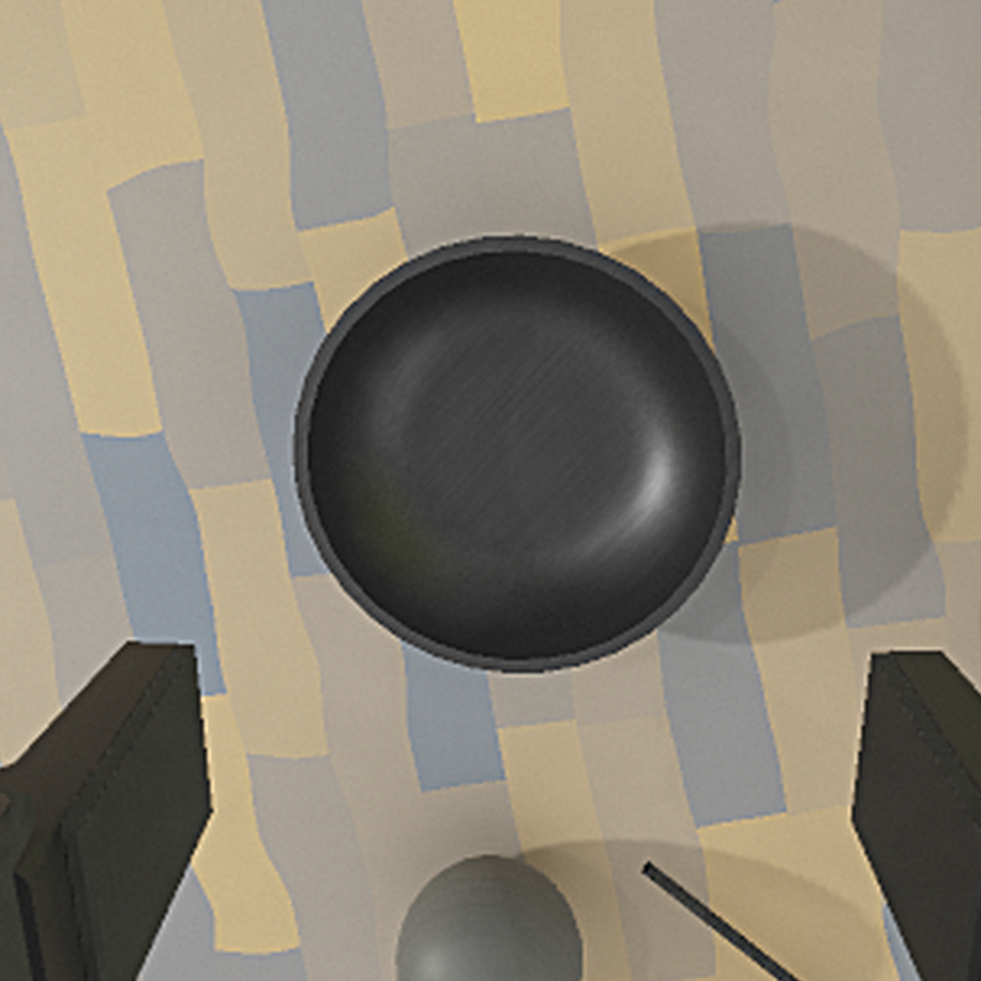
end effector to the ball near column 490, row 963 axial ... 6.4cm.
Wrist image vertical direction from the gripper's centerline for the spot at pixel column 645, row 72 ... Up.
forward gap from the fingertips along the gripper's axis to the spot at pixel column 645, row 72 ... 12.0cm.
